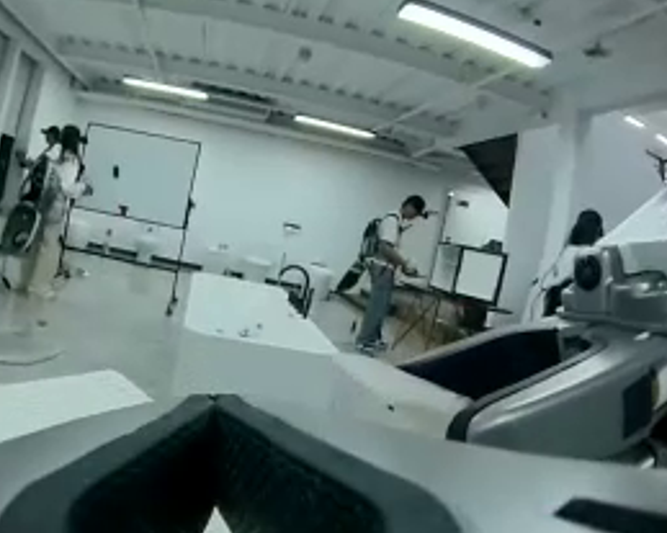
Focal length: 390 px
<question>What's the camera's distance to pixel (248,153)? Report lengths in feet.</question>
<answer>About 13.8 feet.</answer>
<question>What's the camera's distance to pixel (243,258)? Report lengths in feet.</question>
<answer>About 14.4 feet.</answer>
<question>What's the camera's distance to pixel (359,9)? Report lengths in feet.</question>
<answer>About 9.4 feet.</answer>
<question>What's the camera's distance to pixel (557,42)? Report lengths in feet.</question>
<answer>About 9.5 feet.</answer>
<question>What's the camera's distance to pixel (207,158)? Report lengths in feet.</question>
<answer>About 13.4 feet.</answer>
